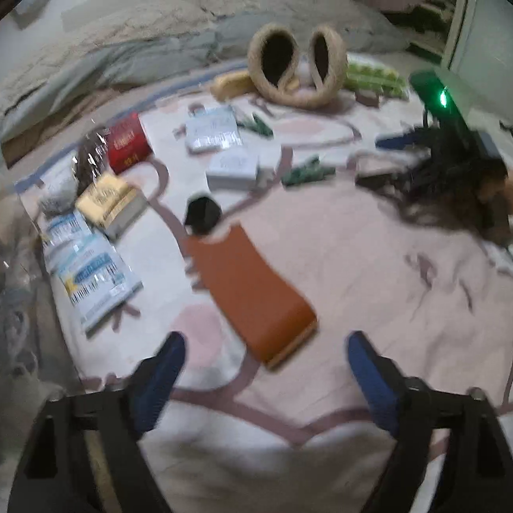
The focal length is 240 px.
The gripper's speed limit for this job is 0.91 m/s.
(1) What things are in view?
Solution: There is an orange-brown sleeve-like item, several packets, small boxes, green clips, a fuzzy beige looped item, and black grippers on a patterned cloth.
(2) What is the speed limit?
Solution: 0.91 m/s
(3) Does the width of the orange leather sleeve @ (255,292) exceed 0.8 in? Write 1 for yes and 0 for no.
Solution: 1
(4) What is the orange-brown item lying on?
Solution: It is lying on a pale pink and white patterned cloth.
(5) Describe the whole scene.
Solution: Assorted small items, including packets and boxes, are spread over a pink and white patterned cloth. An orange-brown item lies near the middle, between the gripper's jaws at the bottom of the view. Another black device with a glowing green light is at the right.
